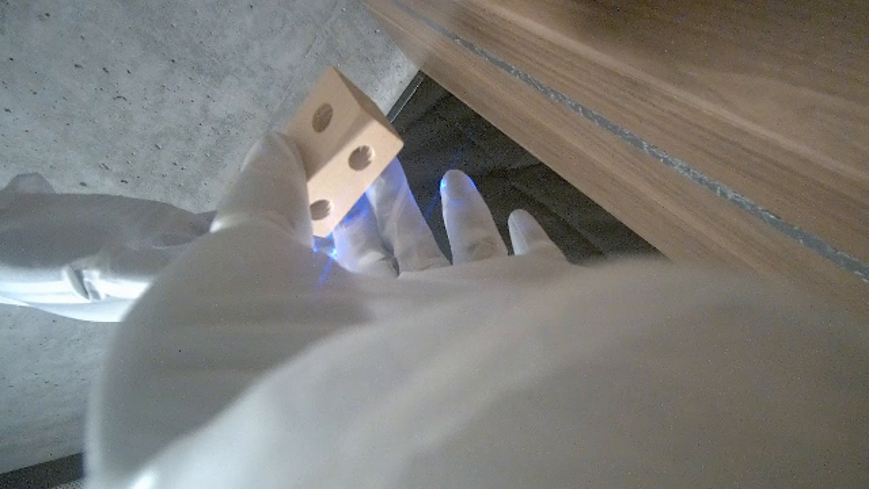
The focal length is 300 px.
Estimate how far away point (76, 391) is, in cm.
83.2
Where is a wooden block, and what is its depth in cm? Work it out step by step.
Position in the image: (342, 133)
Edges: (289, 121), (367, 186)
Size in the image = √((367 - 289)² + (186 - 121)²) = 102 px
True size ≈ 4.4 cm
Depth = focal length × true size / size in the image = 300 × 4.4 / 102 = 12.9 cm
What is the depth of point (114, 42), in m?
0.49
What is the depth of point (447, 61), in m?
0.50
